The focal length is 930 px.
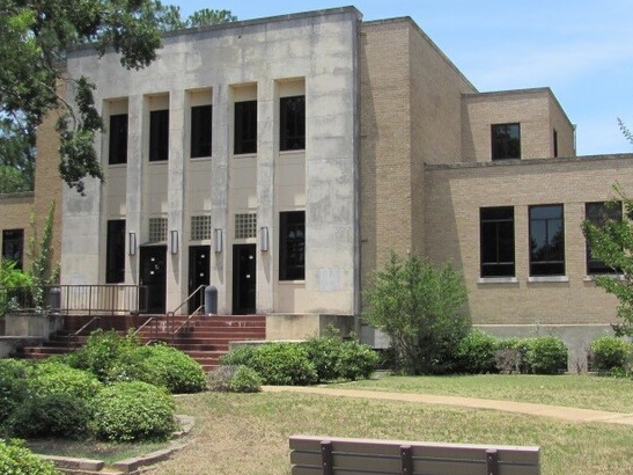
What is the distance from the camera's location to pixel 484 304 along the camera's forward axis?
3077 centimetres

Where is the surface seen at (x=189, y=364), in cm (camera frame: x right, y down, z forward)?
(-262, 261, 1920)

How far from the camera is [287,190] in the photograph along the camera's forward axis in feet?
104

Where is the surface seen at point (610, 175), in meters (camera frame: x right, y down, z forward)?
(9.19, -1.94, 29.60)

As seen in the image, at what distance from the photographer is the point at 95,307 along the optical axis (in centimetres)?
3310

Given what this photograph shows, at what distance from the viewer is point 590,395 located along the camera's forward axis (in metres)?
19.6

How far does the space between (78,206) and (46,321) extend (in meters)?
6.84

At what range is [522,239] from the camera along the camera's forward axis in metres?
30.6

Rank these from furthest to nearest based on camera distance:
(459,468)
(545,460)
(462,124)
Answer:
(462,124) > (545,460) > (459,468)

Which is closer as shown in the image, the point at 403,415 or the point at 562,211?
the point at 403,415

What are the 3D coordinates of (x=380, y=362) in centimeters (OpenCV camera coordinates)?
(191, 374, 2824)

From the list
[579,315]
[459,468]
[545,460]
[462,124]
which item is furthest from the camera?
[462,124]

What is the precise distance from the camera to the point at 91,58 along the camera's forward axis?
34771 mm

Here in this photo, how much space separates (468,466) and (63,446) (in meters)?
6.92

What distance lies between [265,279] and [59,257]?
31.4ft

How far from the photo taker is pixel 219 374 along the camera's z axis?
1995 centimetres

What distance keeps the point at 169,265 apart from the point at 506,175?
39.1 ft

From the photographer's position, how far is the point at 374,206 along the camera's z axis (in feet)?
101

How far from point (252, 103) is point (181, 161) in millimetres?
3258

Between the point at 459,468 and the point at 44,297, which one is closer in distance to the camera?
the point at 459,468

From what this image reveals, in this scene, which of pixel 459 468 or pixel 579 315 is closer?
pixel 459 468

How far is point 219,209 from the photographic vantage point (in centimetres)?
3213

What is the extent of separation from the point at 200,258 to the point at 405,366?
9089 millimetres
